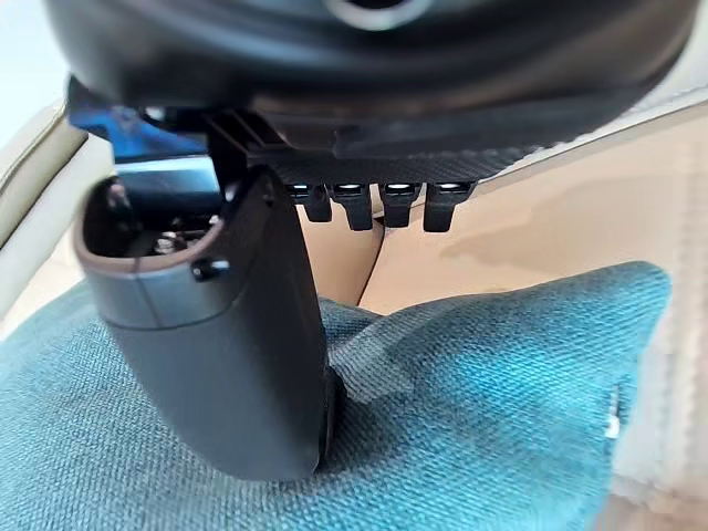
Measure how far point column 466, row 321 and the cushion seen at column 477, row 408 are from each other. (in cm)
around 2.3 cm

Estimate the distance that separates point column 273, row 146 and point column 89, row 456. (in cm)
around 11.1 cm

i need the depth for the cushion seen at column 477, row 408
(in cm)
around 8.6 cm

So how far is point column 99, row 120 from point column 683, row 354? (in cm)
around 17.5 cm

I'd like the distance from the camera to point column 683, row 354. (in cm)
around 11.6 cm

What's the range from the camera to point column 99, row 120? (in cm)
around 4.9 cm

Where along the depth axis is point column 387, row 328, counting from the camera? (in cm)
around 10.5 cm

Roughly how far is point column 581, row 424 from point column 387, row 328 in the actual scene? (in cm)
around 5.8 cm

